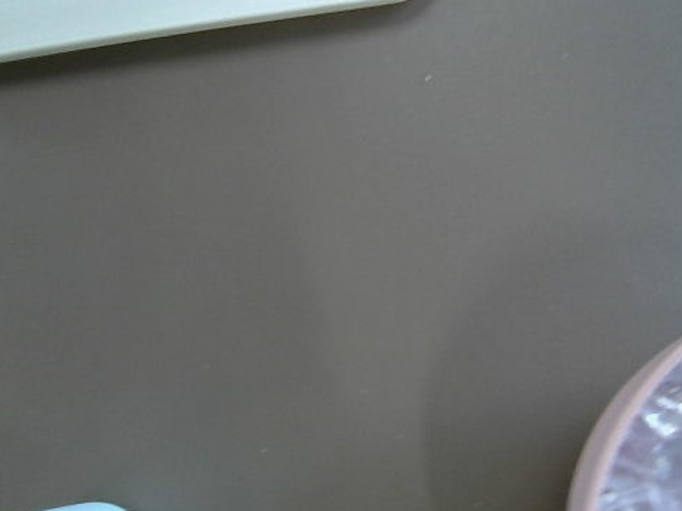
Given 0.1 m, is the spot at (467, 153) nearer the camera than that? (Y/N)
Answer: N
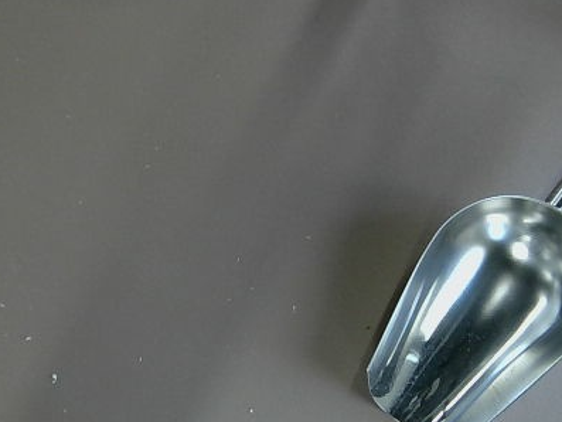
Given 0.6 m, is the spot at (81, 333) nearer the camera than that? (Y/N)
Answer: Y
